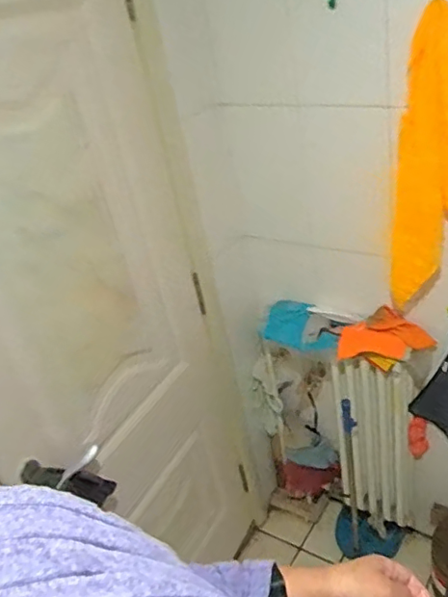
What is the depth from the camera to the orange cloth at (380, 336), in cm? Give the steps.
Opposite edges: (337, 342), (436, 342)
Real size across the line of sight ≈ 27.8 cm
Apparent size = 436 - 337 = 99 px
Focal length ≈ 550 px
Distance = focal length · real size / apparent size = 550 · 27.8 / 99 = 154.4 cm
